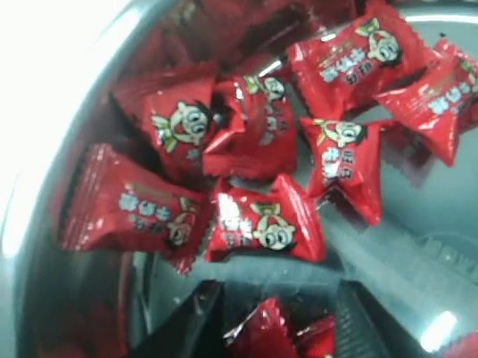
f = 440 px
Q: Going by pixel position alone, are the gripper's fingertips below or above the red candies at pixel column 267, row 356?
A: The gripper's fingertips appear above the red candies at pixel column 267, row 356 in the picture.
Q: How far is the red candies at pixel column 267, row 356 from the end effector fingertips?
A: 1.2 centimeters from the fingertips.
